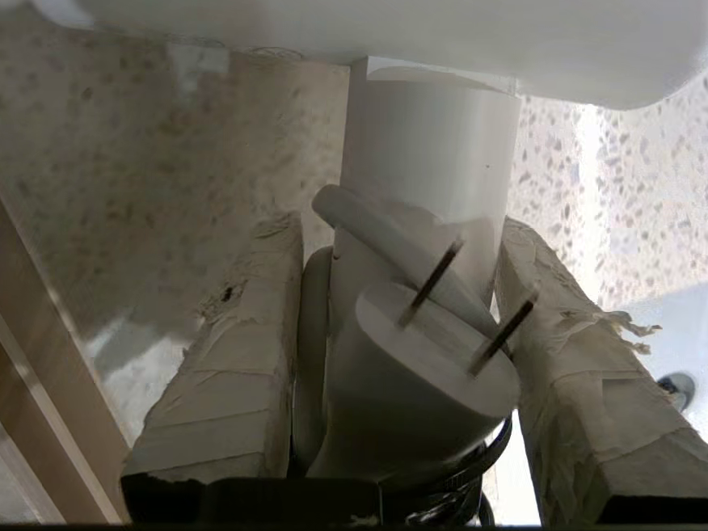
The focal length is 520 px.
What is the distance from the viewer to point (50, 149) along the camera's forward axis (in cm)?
14.6

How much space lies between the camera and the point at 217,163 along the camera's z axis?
15.7 centimetres

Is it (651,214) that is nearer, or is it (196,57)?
(196,57)

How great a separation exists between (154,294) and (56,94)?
6.5cm

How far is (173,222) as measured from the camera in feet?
0.531

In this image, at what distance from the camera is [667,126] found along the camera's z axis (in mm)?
185

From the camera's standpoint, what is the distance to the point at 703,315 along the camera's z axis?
408 millimetres

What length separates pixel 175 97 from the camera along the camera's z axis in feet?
0.483

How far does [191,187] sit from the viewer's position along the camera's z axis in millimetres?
158

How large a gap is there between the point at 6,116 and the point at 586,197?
0.185 metres

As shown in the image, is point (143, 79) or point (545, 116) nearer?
point (143, 79)

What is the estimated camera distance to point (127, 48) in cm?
14.0

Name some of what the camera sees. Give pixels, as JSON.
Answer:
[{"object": "plug", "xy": [425, 373]}]

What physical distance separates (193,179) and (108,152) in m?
0.024

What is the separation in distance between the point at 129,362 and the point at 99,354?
0.033 ft

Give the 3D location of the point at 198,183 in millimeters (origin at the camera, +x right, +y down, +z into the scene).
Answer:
(-47, -25, 159)

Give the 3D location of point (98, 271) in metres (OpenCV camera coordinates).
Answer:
(-0.080, 0.002, 0.163)

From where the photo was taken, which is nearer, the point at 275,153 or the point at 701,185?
the point at 275,153
